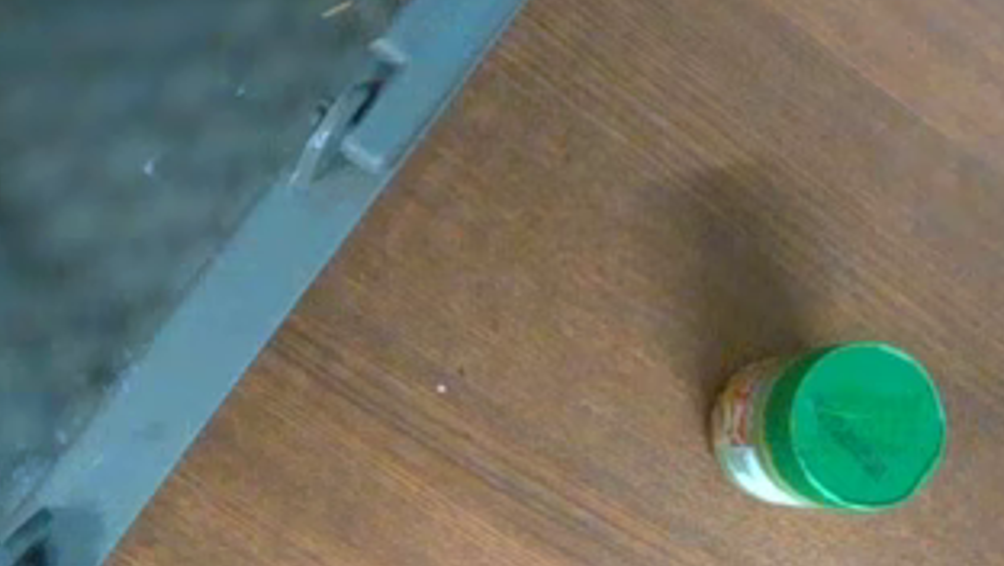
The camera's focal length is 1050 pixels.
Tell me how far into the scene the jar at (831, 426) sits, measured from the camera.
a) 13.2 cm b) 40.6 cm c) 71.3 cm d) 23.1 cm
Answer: b)
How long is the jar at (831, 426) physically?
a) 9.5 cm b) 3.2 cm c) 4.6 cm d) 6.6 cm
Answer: a)
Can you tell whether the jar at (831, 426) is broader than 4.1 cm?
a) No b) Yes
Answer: b)
